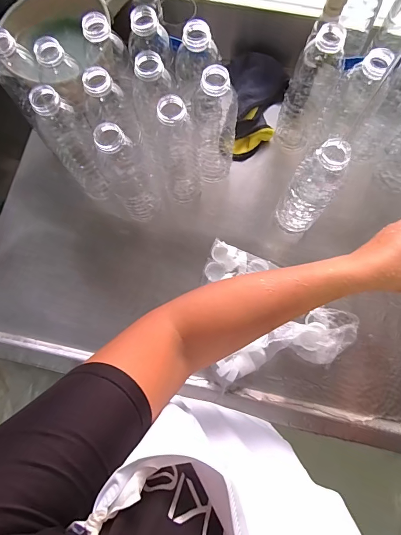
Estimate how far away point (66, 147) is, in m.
0.435
